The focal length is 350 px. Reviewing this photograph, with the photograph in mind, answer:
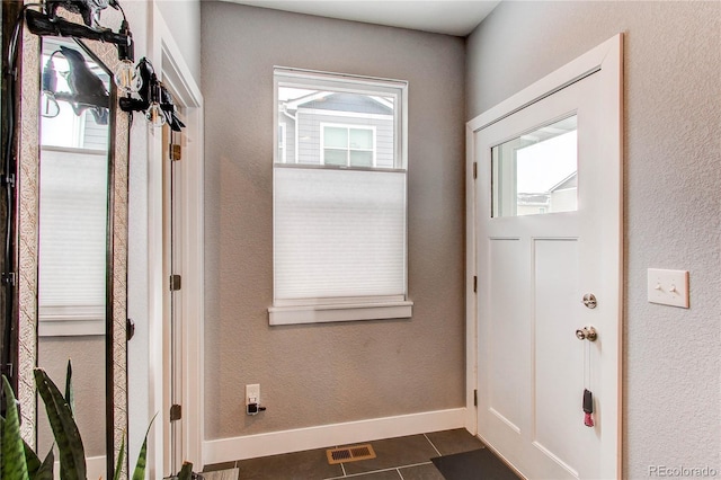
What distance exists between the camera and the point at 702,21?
3.58ft

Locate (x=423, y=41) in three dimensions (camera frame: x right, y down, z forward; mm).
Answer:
(415, -1319, 2328)

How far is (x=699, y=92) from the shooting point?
1.11m

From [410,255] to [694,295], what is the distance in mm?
1396

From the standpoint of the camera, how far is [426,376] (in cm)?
233

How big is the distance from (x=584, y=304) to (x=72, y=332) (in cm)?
177

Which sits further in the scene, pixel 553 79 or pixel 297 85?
pixel 297 85

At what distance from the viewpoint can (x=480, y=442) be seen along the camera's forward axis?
87.3 inches

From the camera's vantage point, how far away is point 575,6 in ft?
5.09

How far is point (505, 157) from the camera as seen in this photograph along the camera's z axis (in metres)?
2.06

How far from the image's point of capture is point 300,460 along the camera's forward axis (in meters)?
2.04

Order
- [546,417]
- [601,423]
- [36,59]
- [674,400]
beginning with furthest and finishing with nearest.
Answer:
[546,417] > [601,423] > [674,400] > [36,59]

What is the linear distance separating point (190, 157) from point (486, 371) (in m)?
2.15

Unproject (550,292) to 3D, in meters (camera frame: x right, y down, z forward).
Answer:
(0.92, 0.26, 1.71)

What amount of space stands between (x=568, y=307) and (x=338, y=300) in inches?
49.2

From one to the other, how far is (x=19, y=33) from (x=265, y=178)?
1466 mm

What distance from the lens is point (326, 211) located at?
2176 millimetres

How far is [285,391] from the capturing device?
2.12 metres

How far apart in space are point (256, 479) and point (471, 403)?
1.39m

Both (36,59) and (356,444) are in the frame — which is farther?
(356,444)

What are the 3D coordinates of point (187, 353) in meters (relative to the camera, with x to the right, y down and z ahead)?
(-0.92, 0.60, 1.87)

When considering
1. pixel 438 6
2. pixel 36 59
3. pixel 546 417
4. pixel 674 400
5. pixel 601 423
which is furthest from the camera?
pixel 438 6
